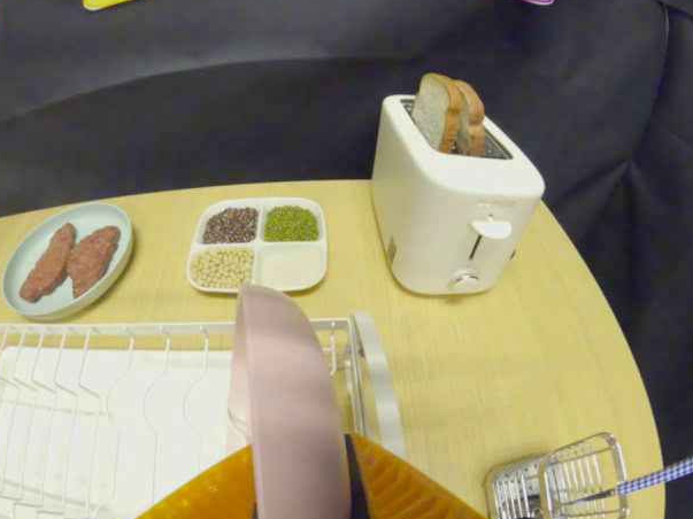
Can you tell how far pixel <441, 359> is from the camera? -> 0.371 m.
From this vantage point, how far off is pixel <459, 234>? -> 0.353 m.
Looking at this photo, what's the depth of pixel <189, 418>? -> 0.291 m.
